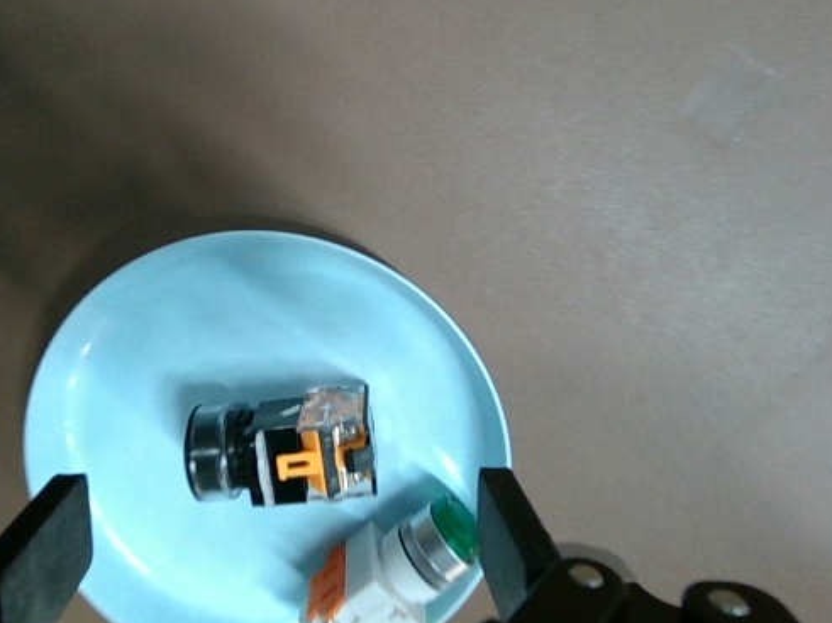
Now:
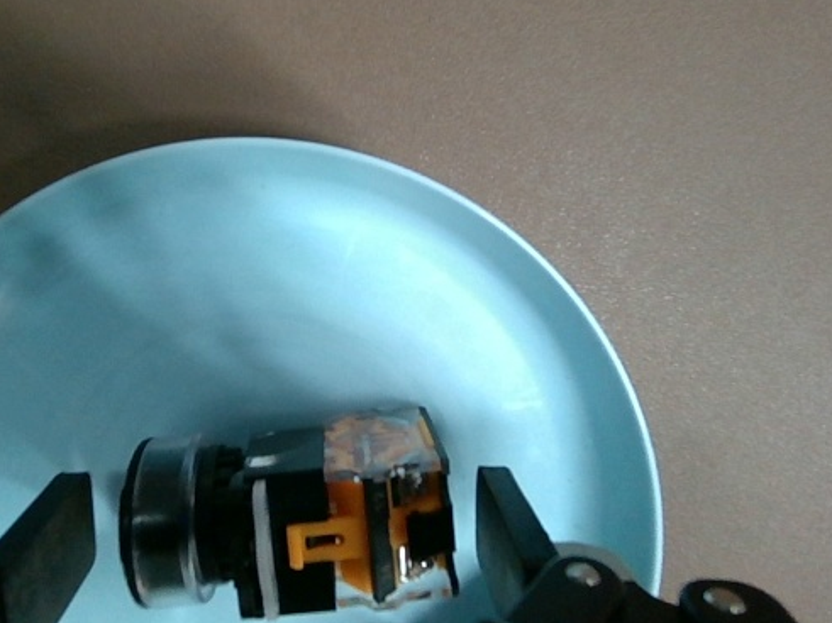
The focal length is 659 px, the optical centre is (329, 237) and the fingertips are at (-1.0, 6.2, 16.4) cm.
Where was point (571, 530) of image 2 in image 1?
[456, 447]
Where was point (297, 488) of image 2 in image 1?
[282, 436]
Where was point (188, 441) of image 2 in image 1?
[221, 407]
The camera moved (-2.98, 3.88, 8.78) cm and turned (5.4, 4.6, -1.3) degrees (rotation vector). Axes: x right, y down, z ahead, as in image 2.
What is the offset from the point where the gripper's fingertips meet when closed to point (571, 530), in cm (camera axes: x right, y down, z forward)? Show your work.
Match in image 1: (456, 447)
Lens distortion: small
Without the rotation = (456, 447) rotated by (-5.4, -4.6, 1.3) degrees = (400, 517)
Shift in x = 400 − 571 = -171 px
Pixels from centre = 400 − 329 = 71 px
Depth = (focal length × move right − pixels from centre × move ahead) ÷ shift = (659 × (-2.98) − 71 × 8.78) ÷ (-171) = (-1963.82 − 623.38) ÷ (-171) = -2587.2 ÷ (-171) = 15.1 cm
Right of the camera = (x − centre x) × depth ÷ focal length = (571 − 329) × 15.1 ÷ 659 = 5.5 cm
Down from the camera = (y − centre y) × depth ÷ focal length = (530 − 237) × 15.1 ÷ 659 = 6.7 cm
Offset = (right, down, depth) − fingertips = (5.5, 6.7, 15.1) − (-1.0, 6.2, 16.4) = (6.5, 0.5, -1.3) cm
Is that point where the fingertips would close? no
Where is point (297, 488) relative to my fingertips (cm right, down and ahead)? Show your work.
Match in image 1: (282, 436)
Lens distortion: small
Without the rotation = (282, 436) rotated by (-5.4, -4.6, 1.3) degrees = (220, 506)
Shift in x = 220 − 297 = -77 px
Pixels from centre = 220 − 329 = -109 px
Depth = (focal length × move right − pixels from centre × move ahead) ÷ shift = (659 × (-2.98) − (-109) × 8.78) ÷ (-77) = (-1963.82 − (-957.02)) ÷ (-77) = -1006.8 ÷ (-77) = 13.1 cm
Right of the camera = (x − centre x) × depth ÷ focal length = (297 − 329) × 13.1 ÷ 659 = -0.6 cm
Down from the camera = (y − centre y) × depth ÷ focal length = (488 − 237) × 13.1 ÷ 659 = 5.0 cm
Offset = (right, down, depth) − fingertips = (-0.6, 5.0, 13.1) − (-1.0, 6.2, 16.4) = (0.4, -1.2, -3.3) cm
Is that point where the fingertips would close? maybe
